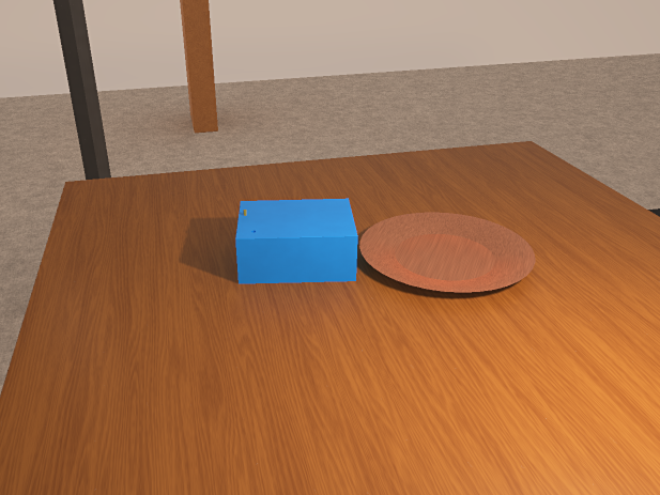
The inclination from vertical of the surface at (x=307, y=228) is 90°.
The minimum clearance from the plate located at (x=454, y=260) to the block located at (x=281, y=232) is 0.012 m.
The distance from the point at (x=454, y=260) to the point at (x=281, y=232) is 0.271 m.
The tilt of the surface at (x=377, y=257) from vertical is 76°.
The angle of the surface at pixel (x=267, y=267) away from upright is 0°.
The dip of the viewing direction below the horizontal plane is 28°.
